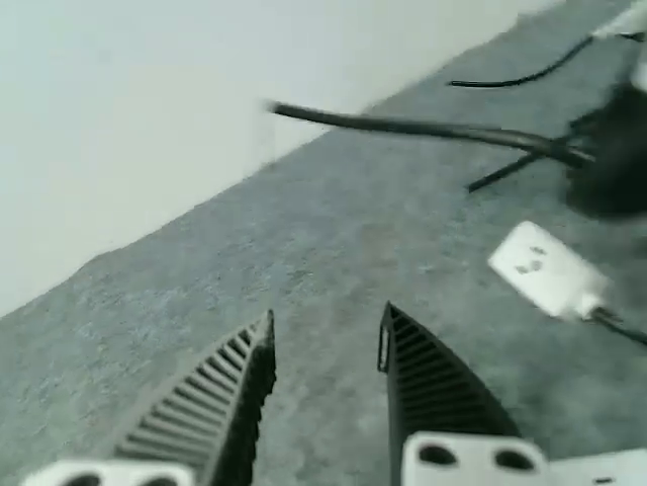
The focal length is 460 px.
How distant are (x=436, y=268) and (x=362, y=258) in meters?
0.052

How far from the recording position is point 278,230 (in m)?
0.371

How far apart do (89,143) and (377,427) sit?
0.336 m

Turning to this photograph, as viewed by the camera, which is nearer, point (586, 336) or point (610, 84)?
point (586, 336)

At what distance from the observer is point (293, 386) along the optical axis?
25.4 centimetres

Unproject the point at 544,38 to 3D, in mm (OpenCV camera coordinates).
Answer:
(217, -198, 443)

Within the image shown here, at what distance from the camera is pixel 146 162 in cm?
42.0

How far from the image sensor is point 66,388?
323 mm

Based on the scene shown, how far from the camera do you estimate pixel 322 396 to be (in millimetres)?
242

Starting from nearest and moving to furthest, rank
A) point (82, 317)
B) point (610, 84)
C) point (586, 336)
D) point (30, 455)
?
point (586, 336)
point (30, 455)
point (610, 84)
point (82, 317)

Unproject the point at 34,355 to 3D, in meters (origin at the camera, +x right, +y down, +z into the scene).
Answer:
(-0.230, 0.090, 0.368)

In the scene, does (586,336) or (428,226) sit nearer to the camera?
(586,336)

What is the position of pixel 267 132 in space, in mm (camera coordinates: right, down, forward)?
(-53, -109, 448)

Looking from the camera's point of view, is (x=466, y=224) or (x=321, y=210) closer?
(x=466, y=224)

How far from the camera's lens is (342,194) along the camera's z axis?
37.5 centimetres

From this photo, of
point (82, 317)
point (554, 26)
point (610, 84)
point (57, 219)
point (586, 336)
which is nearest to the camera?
point (586, 336)

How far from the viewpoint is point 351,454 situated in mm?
214

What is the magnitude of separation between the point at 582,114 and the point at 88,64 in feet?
1.255

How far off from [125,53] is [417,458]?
39.4 cm

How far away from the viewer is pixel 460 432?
0.081 meters

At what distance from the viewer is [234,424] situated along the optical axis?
3.34 inches

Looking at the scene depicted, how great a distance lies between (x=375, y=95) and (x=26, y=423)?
0.410 m

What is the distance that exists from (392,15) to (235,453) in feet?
1.457
